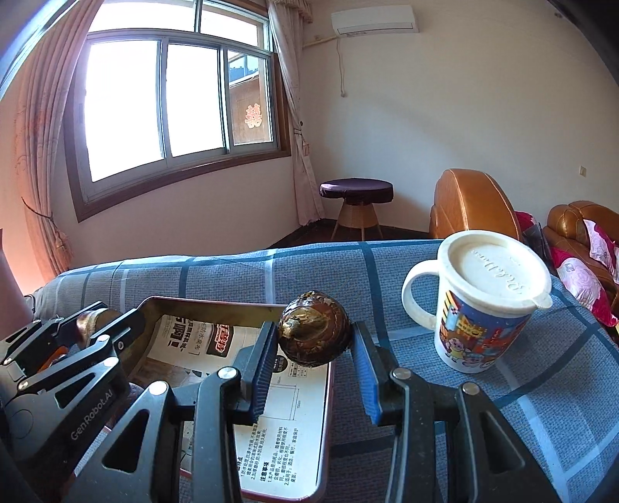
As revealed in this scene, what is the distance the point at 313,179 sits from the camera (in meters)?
2.200

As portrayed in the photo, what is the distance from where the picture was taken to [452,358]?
0.543 ft

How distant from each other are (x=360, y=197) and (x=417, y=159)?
0.764 metres

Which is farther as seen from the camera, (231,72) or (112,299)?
(231,72)

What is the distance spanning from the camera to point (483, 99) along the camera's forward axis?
1.281 meters

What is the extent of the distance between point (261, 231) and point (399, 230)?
133.9 cm

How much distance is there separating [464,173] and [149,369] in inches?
53.72

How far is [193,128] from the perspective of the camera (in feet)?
4.094

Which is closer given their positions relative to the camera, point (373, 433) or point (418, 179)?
point (373, 433)

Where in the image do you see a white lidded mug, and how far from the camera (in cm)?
(483, 298), 11.7 cm

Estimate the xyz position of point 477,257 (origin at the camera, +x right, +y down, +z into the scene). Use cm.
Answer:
(13.1, -0.7, 15.6)

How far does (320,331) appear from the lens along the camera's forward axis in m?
0.109

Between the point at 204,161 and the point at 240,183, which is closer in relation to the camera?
the point at 204,161

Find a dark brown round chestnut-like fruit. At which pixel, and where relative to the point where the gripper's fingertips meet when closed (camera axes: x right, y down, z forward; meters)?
[315, 332], offset (0.001, -0.006, -0.021)

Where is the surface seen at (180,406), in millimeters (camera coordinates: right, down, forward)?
(-45, 48, 62)

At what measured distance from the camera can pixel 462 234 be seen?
0.564 ft

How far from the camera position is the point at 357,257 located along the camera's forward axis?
244mm

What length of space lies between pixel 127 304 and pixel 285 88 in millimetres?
2210

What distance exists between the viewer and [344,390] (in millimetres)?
171

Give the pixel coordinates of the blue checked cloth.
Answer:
(542,387)
